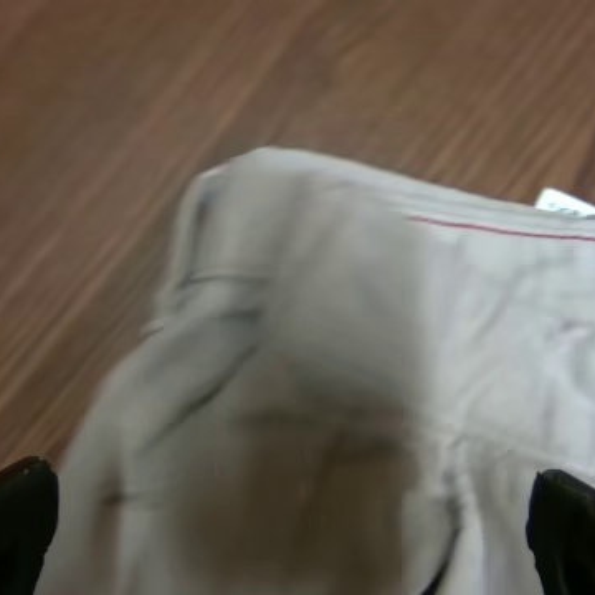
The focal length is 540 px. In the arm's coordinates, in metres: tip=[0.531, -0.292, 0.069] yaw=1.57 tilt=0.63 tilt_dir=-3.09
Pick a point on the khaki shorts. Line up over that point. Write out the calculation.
Khaki shorts: at (275, 405)
Spot straight below the gripper: (300, 455)
Gap right in the picture ≈ -0.007 m
Gap up in the picture ≈ 0.013 m
Picture right, in the arm's axes = (cos(yaw), sin(yaw)) = (cos(1.57), sin(1.57)) = (0.001, 1.000)
Picture up, in the arm's axes = (-sin(yaw), cos(yaw)) = (-1.000, 0.001)
Move = gap right × picture right + gap up × picture up = -0.007 × (0.001, 1.000) + 0.013 × (-1.000, 0.001) = (-0.013, -0.007) m
Goal = tip + move = (0.531, -0.292) + (-0.013, -0.007) = (0.518, -0.299) m
Distance to move = √((-0.013)² + (-0.007)²) = 0.015 m
Lined up already (within 0.02 m)? 0.015 < 0.02, so yes
